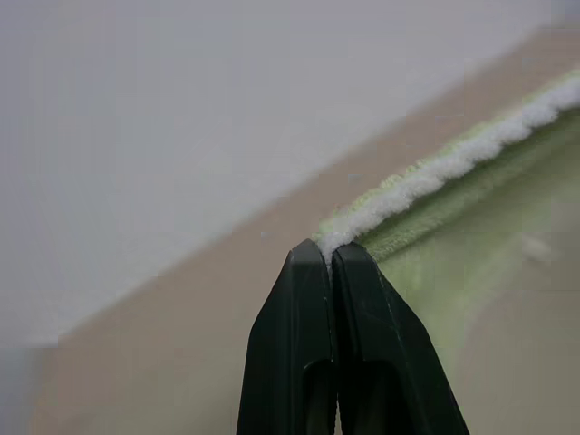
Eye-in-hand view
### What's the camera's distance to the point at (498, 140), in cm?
Somewhere near 9.0 centimeters.

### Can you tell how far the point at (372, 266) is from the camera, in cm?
I'd estimate 7.7 centimeters.

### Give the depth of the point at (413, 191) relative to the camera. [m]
Looks like 0.090 meters.

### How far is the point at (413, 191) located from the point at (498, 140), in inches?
approx 1.0 inches

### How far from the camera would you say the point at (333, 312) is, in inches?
About 2.9 inches.

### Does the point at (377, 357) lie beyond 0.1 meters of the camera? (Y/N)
N

